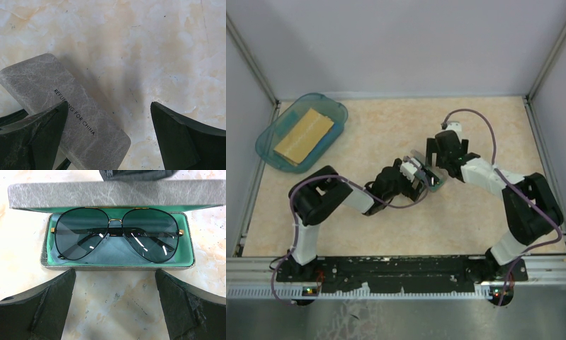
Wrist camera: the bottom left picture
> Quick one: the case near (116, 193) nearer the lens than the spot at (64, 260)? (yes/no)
Yes
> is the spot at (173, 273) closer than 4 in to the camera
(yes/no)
No
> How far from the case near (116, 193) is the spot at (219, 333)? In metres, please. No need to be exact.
0.10 m
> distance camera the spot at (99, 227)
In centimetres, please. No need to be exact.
14 cm
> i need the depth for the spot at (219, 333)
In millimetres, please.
62 mm
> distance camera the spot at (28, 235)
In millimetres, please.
171 mm
